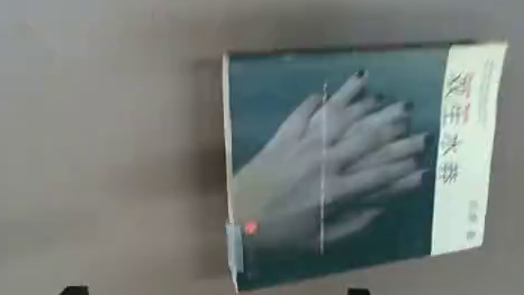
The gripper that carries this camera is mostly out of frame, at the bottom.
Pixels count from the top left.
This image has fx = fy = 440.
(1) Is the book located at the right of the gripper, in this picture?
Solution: Yes.
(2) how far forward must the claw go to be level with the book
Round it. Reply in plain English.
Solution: Only counting the approach direction, the book is forward of the fingertip plane by 16 cm.
